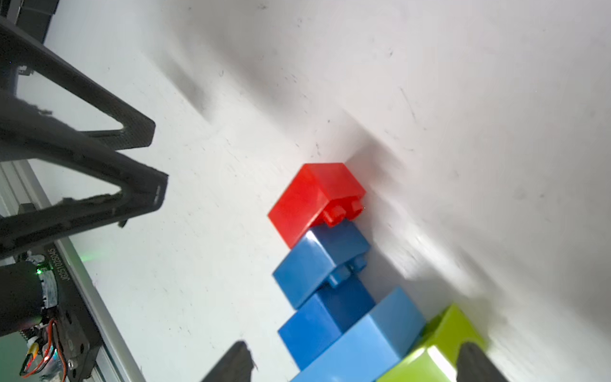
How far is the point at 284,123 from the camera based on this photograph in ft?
0.571

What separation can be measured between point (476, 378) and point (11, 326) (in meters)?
0.431

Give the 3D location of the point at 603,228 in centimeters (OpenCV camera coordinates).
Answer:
(10.1, 1.2, 9.7)

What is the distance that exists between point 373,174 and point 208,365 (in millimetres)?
174

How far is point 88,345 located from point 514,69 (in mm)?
390

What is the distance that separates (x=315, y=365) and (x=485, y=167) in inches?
4.08

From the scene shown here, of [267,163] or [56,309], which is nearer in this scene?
[267,163]

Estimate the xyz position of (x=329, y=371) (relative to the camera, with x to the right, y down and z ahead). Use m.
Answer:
(0.011, 0.070, 0.136)

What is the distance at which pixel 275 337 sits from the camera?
0.193m

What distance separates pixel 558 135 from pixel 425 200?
53mm

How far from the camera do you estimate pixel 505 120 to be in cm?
11.1

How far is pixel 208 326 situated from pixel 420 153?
0.178m

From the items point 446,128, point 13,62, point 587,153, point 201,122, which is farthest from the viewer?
point 201,122

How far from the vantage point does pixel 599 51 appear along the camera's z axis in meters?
0.093

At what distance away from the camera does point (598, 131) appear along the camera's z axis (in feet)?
0.311

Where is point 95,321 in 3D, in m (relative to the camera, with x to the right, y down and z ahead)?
(-0.198, 0.116, 0.340)

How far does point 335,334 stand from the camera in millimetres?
133

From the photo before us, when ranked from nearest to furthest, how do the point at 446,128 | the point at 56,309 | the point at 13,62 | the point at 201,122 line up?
1. the point at 446,128
2. the point at 13,62
3. the point at 201,122
4. the point at 56,309

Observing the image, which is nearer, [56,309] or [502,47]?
[502,47]

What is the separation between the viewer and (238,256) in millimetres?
204

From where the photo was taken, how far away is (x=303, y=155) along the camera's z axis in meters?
0.168

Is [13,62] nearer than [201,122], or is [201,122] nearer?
[13,62]

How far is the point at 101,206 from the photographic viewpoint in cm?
13.4
